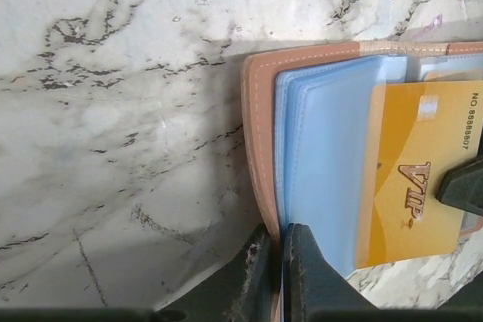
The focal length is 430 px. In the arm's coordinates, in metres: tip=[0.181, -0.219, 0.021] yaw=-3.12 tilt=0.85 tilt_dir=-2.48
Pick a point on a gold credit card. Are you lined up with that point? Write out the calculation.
Gold credit card: pixel (425, 126)
Going straight down, the gripper lands at: (263, 222)
Gap right in the picture ≈ 0.072 m
Gap up in the picture ≈ 0.025 m
Picture right, in the arm's axes = (cos(yaw), sin(yaw)) = (cos(-3.12), sin(-3.12)) = (-1.000, -0.022)
Picture up, in the arm's axes = (-sin(yaw), cos(yaw)) = (0.022, -1.000)
Move = gap right × picture right + gap up × picture up = 0.072 × (-1.000, -0.022) + 0.025 × (0.022, -1.000) = (-0.071, -0.027) m
New position = tip + move = (0.181, -0.219) + (-0.071, -0.027) = (0.110, -0.246) m
Length of the move = √((-0.071)² + (-0.027)²) = 0.076 m
Lined up (within 0.02 m)? 0.076 ≥ 0.02, so no
